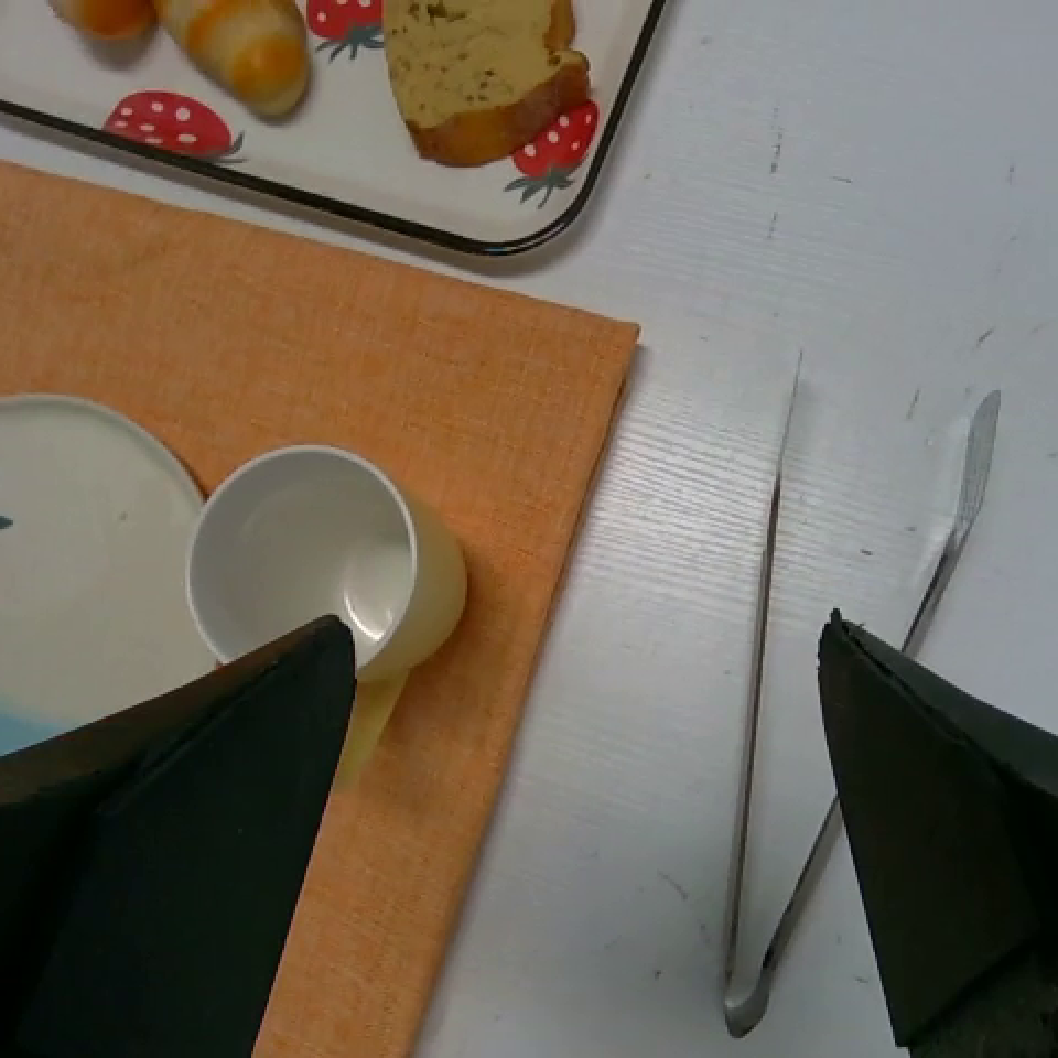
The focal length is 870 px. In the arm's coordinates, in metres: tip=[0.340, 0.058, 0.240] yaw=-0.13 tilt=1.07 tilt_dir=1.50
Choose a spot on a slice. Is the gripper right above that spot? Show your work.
Slice: at (486, 71)
Where the gripper would land: (660, 675)
Gap right in the image ≈ -0.078 m
Gap up in the image ≈ 0.270 m
Image right, in the arm's axes = (cos(yaw), sin(yaw)) = (cos(-0.13), sin(-0.13)) = (0.992, -0.130)
Image up, in the arm's axes = (-sin(yaw), cos(yaw)) = (0.130, 0.992)
Move = gap right · image right + gap up · image up = -0.078 · (0.992, -0.130) + 0.270 · (0.130, 0.992) = (-0.042, 0.278) m
New position = tip + move = (0.340, 0.058) + (-0.042, 0.278) = (0.298, 0.336) m
Length of the move = √((-0.042)² + 0.278²) = 0.281 m
Lined up (within 0.02 m)? 0.281 ≥ 0.02, so no
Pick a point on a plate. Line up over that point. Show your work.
Plate: at (56, 512)
Where the gripper would land: (660, 675)
Gap right in the image ≈ -0.278 m
Gap up in the image ≈ 0.072 m
Image right, in the arm's axes = (cos(yaw), sin(yaw)) = (cos(-0.13), sin(-0.13)) = (0.992, -0.130)
Image up, in the arm's axes = (-sin(yaw), cos(yaw)) = (0.130, 0.992)
Move = gap right · image right + gap up · image up = -0.278 · (0.992, -0.130) + 0.072 · (0.130, 0.992) = (-0.266, 0.108) m
New position = tip + move = (0.340, 0.058) + (-0.266, 0.108) = (0.074, 0.166) m
Length of the move = √((-0.266)² + 0.108²) = 0.287 m
Lined up before the move (within 0.02 m)? 0.287 ≥ 0.02, so no
